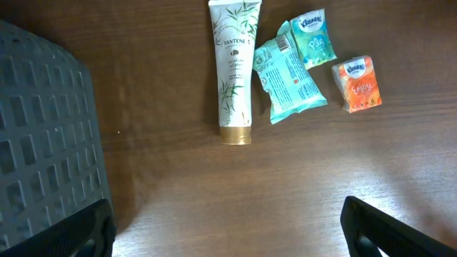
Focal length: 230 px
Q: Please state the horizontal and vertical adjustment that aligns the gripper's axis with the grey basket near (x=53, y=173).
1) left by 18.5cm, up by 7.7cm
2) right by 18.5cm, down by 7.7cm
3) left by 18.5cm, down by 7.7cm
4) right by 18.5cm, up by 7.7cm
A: 3) left by 18.5cm, down by 7.7cm
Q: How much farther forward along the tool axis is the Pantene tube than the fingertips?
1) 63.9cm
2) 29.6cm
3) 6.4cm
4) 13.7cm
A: 2) 29.6cm
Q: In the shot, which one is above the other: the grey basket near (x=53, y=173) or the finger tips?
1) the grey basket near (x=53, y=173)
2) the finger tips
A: 1) the grey basket near (x=53, y=173)
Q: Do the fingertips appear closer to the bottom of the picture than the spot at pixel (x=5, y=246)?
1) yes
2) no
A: 2) no
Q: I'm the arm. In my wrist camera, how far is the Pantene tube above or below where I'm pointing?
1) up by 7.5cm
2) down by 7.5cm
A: 1) up by 7.5cm
